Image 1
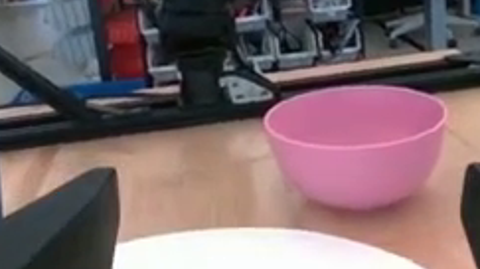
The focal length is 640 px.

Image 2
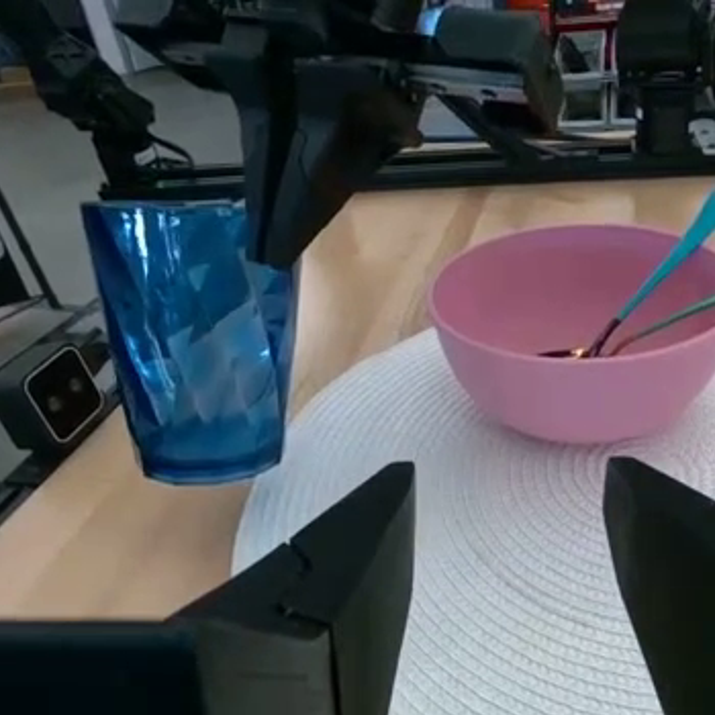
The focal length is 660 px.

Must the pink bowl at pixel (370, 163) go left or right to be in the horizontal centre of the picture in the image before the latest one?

left

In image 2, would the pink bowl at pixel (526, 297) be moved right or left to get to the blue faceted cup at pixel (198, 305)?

left

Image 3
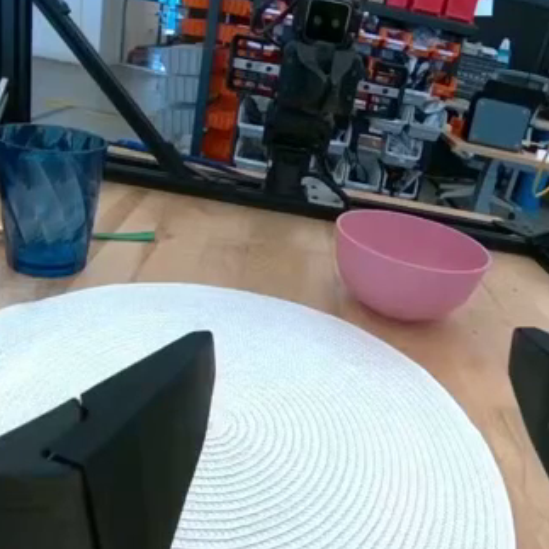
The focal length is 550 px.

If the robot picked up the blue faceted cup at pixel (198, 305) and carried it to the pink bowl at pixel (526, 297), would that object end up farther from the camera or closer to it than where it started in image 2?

farther

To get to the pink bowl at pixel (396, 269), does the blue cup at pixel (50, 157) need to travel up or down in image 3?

down

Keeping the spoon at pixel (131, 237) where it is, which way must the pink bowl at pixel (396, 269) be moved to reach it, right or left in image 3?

left

